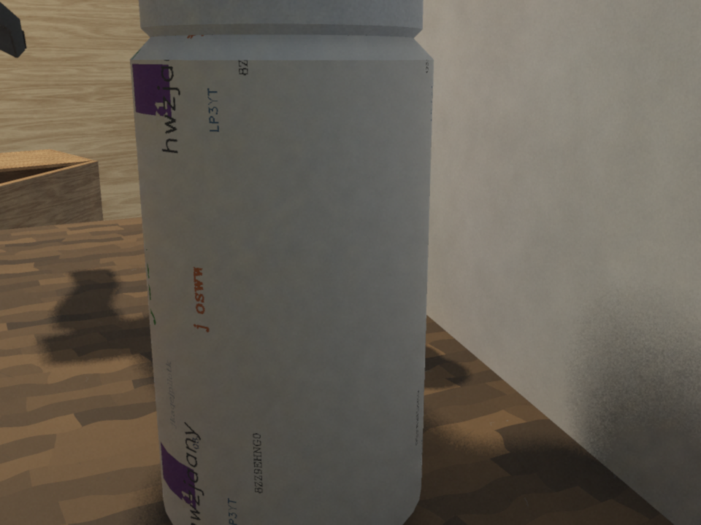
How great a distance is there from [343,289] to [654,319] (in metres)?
0.095

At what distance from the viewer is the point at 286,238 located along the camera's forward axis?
157 millimetres

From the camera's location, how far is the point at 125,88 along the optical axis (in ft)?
11.538

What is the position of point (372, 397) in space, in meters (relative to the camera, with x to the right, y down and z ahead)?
(0.005, 0.032, 0.174)

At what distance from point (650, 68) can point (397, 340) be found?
101mm

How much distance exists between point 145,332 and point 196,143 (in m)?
0.207

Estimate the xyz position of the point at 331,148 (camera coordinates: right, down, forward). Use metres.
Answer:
(-0.004, -0.024, 0.154)

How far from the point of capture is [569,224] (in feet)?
0.792

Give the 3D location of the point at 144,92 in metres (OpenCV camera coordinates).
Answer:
(-0.045, -0.037, 0.163)

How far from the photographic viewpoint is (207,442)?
17.4 centimetres

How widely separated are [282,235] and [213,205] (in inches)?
0.63

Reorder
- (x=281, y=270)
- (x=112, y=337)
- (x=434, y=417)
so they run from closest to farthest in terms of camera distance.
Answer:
(x=281, y=270) → (x=434, y=417) → (x=112, y=337)

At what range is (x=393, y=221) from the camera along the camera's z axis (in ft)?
0.547

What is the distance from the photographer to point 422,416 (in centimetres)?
20.0

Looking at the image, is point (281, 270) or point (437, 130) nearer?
point (281, 270)

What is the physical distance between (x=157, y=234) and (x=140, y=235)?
0.378 m

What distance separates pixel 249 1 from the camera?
0.482ft

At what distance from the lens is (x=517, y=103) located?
26.7cm

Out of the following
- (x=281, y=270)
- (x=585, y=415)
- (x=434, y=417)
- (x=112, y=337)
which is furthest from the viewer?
(x=112, y=337)

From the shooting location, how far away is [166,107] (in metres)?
0.157

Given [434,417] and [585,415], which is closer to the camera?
[585,415]

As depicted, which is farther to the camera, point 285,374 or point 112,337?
point 112,337

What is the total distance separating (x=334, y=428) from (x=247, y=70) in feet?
0.268
